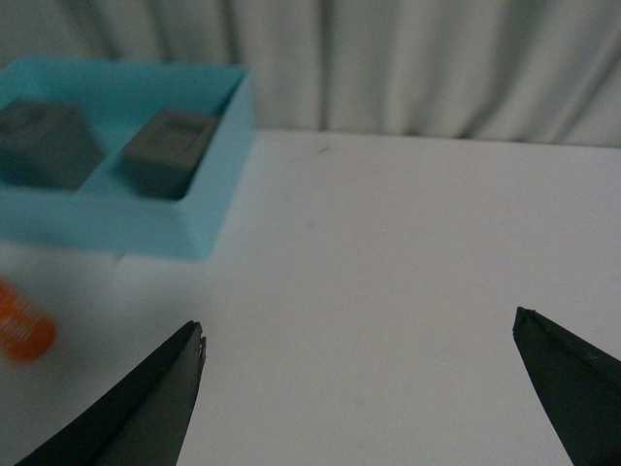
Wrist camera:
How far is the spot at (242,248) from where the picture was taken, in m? around 0.437 m
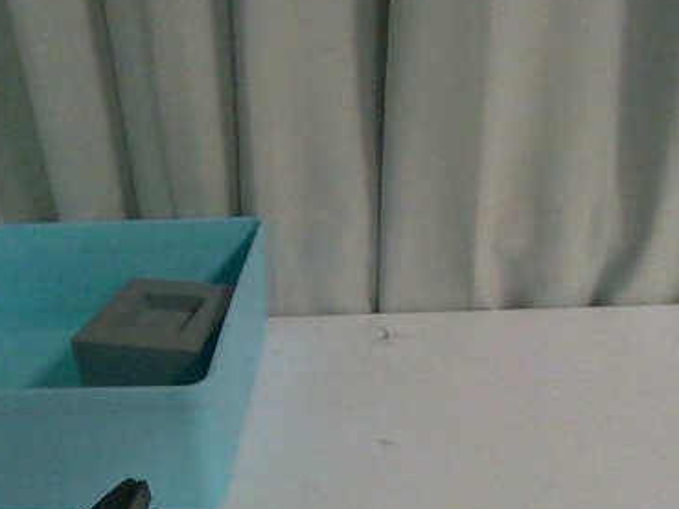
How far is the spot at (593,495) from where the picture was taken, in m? around 0.450 m
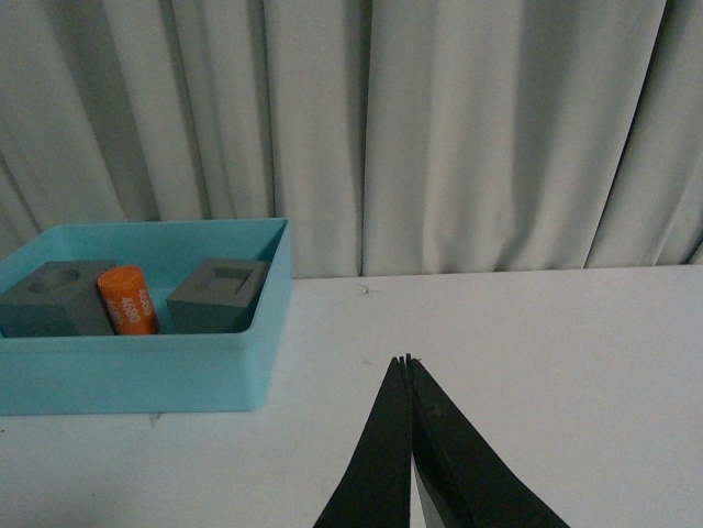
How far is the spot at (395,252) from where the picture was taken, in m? around 0.615 m
